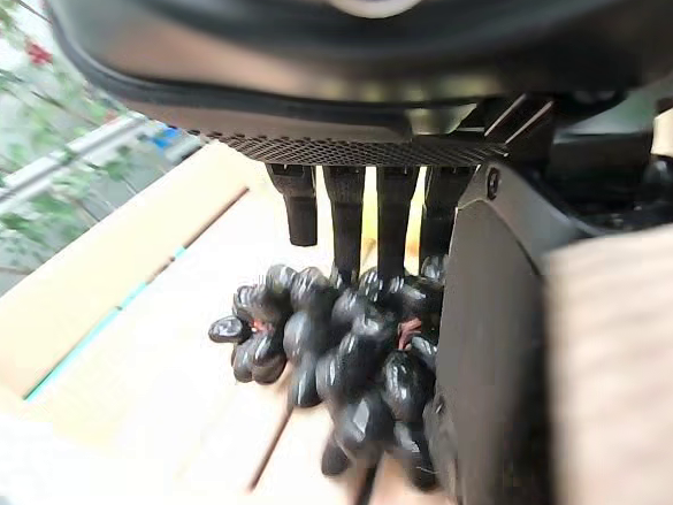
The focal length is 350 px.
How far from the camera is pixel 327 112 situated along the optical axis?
0.203ft

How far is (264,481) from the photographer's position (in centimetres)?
16.6

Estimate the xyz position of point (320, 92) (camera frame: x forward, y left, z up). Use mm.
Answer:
(58, 2, 26)

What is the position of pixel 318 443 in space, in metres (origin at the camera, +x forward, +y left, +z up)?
(0.162, 0.008, -0.089)

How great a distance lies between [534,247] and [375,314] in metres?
0.092

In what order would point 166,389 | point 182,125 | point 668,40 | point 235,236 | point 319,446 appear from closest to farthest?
point 668,40, point 182,125, point 319,446, point 166,389, point 235,236

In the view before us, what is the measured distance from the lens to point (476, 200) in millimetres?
75

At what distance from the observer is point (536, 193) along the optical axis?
56 millimetres

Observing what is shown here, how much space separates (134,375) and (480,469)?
0.274 m

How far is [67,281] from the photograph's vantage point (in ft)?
1.087

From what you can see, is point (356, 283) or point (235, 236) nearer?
point (356, 283)

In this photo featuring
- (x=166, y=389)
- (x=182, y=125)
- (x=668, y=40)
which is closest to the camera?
(x=668, y=40)

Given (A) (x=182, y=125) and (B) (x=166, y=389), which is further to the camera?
(B) (x=166, y=389)

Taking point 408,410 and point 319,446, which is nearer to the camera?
point 408,410

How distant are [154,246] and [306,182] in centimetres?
31.5

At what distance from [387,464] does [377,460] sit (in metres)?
0.020

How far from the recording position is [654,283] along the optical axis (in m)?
0.042

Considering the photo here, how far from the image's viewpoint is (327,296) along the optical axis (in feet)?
0.573

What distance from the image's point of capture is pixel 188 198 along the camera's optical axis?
0.420m

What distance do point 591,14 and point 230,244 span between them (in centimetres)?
37.0

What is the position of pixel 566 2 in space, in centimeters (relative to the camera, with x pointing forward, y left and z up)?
(4.3, -2.9, 3.1)

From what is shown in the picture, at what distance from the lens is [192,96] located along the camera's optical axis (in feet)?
0.206

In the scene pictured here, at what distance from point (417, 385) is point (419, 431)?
15mm
